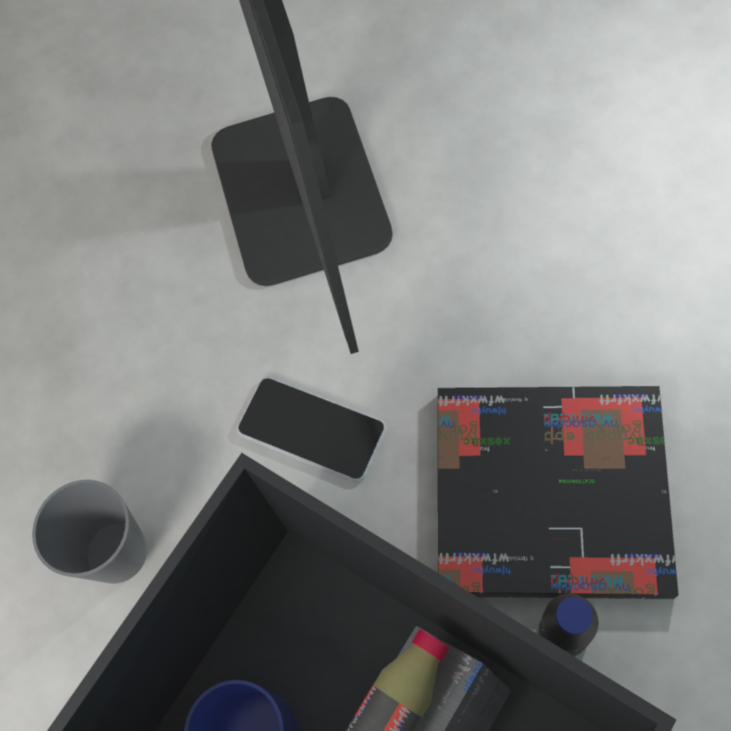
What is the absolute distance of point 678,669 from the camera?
0.93 meters

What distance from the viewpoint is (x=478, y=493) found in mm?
989

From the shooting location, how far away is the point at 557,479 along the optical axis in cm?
98.7

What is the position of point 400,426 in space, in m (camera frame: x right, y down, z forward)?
(0.036, 0.063, 1.047)

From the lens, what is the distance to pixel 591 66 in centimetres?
119.9

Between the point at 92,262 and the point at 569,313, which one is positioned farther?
the point at 92,262

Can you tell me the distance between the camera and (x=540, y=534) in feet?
3.18

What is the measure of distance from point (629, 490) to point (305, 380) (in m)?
0.35

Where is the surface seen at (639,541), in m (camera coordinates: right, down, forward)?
(0.259, 0.166, 0.957)

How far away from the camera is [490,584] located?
95.4 cm

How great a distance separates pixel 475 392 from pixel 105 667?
0.45 m

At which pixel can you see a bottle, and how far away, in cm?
(569, 623), 85.7 cm

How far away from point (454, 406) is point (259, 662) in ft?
1.03

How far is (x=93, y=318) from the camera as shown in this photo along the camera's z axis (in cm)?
112.9

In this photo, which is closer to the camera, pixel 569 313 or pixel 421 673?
pixel 421 673

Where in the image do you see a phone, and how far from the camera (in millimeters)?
(312, 429), 1046 millimeters

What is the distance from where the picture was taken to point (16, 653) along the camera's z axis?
993 mm

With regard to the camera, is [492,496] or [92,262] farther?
[92,262]
